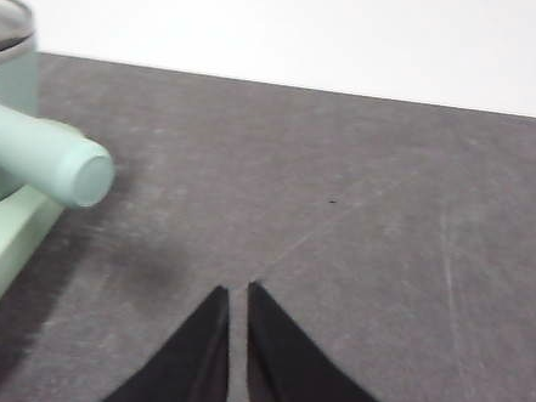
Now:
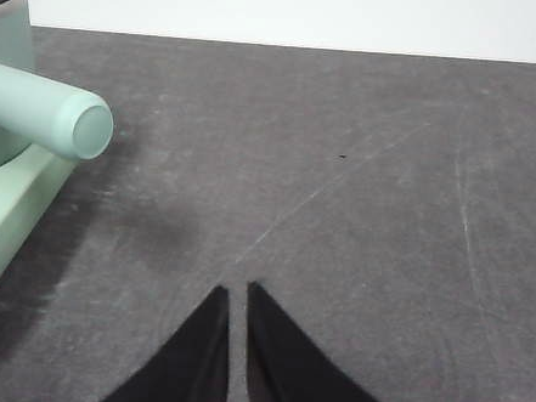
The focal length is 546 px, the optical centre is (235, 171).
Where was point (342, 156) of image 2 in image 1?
[332, 201]
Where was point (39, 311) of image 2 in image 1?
[24, 350]
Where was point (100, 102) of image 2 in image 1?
[103, 152]
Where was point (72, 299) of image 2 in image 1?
[58, 338]
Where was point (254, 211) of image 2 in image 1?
[243, 255]
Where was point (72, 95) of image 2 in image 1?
[76, 144]
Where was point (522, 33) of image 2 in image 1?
[510, 86]
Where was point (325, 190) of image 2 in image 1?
[313, 235]
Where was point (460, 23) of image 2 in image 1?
[451, 73]
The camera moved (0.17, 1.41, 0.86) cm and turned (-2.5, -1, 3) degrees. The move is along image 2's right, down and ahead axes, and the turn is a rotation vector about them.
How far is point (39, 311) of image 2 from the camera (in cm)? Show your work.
Match in image 1: (24, 350)
Lens distortion: small
With the camera's turn undone = (24, 350) rotated by (2.5, 1, -3) degrees = (46, 333)
Parallax in y = 333 - 311 = 22 px
Pixels from centre = 333 - 171 = 162 px
Depth = (focal length * move down - pixels from centre * move ahead) / parallax = (546 * 1.41 - 162 * 0.86) / 22 = (769.86 - 139.32) / 22 = 630.54 / 22 = 28.7 cm
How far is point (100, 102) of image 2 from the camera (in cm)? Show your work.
Match in image 1: (103, 152)
Lens distortion: small
With the camera's turn undone = (103, 152) rotated by (2.5, 1, -3) degrees = (111, 135)
Parallax in y = 135 - 102 = 33 px
Pixels from centre = 135 - 171 = -36 px
Depth = (focal length * move down - pixels from centre * move ahead) / parallax = (546 * 1.41 - (-36) * 0.86) / 33 = (769.86 - (-30.96)) / 33 = 800.82 / 33 = 24.3 cm
